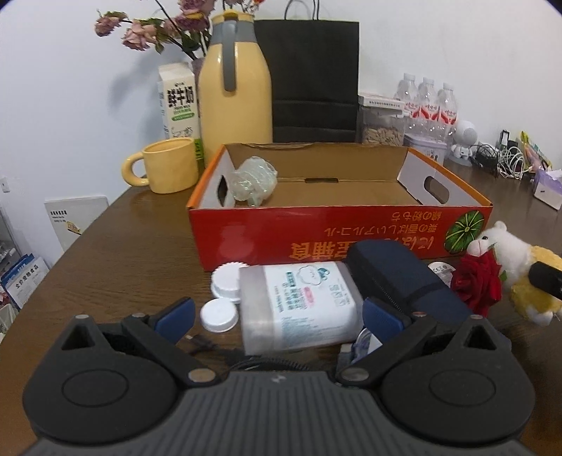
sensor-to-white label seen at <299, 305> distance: 16.3 centimeters
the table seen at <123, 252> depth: 27.9 centimeters
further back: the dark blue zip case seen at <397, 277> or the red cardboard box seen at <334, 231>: the red cardboard box
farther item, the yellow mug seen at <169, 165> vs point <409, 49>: point <409, 49>
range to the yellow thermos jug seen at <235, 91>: 38.9 centimeters
